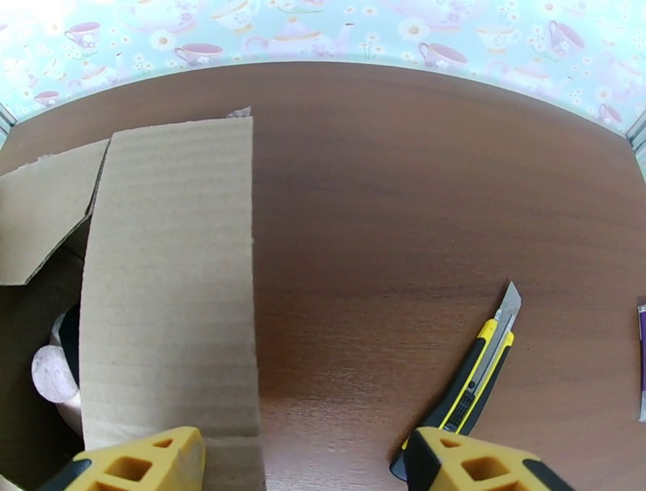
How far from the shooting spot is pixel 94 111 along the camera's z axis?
35.4 centimetres

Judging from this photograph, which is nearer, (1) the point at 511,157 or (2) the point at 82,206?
(2) the point at 82,206

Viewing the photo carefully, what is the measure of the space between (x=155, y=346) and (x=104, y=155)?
0.087 metres

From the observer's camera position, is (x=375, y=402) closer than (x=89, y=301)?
No

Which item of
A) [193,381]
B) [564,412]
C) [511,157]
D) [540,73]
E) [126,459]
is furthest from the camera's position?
[540,73]

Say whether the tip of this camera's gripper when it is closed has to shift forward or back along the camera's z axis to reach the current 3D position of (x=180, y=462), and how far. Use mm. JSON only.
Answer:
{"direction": "back", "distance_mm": 21}

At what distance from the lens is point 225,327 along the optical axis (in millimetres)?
101

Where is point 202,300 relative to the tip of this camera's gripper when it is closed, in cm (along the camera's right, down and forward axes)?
(-3.7, -4.0, 1.3)

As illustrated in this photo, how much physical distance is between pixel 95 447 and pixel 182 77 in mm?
416

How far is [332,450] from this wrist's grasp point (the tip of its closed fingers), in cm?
16.5

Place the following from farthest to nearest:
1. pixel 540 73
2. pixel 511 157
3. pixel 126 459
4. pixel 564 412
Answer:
pixel 540 73, pixel 511 157, pixel 564 412, pixel 126 459

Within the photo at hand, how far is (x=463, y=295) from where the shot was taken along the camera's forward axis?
258 mm

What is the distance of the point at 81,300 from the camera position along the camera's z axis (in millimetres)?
101

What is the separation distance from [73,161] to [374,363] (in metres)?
0.236

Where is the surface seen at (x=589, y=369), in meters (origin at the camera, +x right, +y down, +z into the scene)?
(0.270, 0.095, 0.228)

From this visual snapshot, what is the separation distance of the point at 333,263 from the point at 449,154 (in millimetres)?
161

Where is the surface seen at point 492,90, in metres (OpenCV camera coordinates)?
(0.223, -0.222, 0.325)

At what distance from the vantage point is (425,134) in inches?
12.00

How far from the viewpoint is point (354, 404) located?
239 mm

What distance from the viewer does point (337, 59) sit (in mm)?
379

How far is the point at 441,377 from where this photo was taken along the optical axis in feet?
0.790

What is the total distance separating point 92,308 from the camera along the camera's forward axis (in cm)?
10.0

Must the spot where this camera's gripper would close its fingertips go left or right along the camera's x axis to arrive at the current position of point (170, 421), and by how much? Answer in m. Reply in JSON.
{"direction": "left", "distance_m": 0.046}

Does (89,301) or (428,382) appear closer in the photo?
(89,301)

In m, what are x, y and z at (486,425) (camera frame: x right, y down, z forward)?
(0.142, 0.125, 0.226)

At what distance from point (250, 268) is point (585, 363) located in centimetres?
32.1

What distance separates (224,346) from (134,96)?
1.349 feet
